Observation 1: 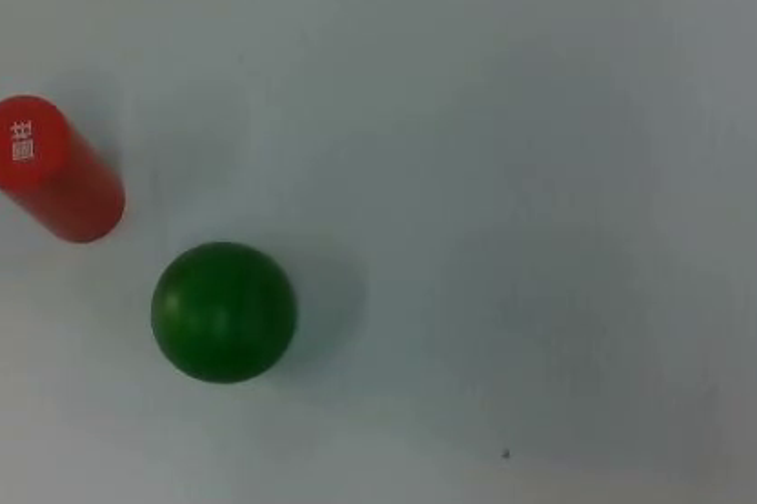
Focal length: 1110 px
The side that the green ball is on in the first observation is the left.
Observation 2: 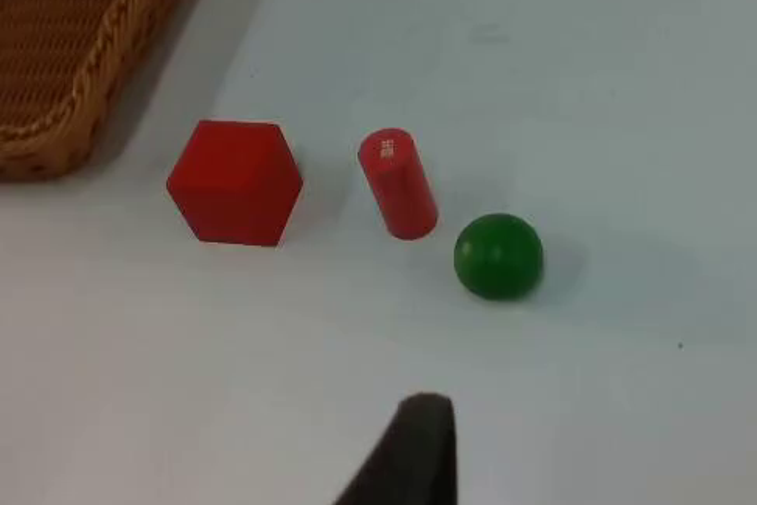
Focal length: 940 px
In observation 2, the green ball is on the right.
